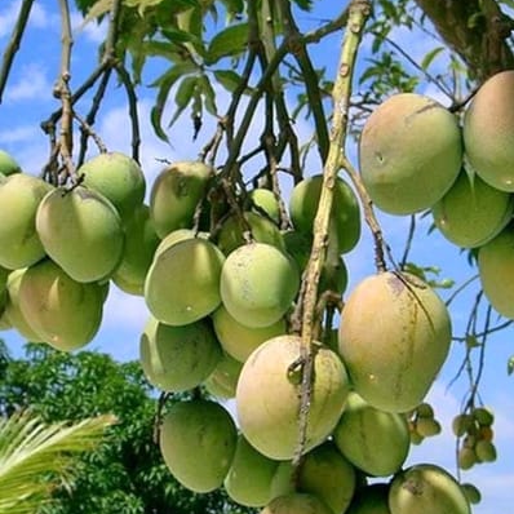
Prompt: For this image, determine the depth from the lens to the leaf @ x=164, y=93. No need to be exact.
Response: ~2.6 meters

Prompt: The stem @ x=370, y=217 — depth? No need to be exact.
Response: ~1.4 meters

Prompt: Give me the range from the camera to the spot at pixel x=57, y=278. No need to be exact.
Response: ~1.7 meters

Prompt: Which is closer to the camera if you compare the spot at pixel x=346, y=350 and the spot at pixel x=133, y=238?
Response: the spot at pixel x=346, y=350

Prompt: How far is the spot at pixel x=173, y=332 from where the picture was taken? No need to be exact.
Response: ~1.6 meters

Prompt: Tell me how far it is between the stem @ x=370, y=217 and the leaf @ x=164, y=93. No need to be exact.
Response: ~1.2 meters

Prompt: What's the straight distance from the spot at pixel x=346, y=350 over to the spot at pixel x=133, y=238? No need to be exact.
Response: ~0.4 meters

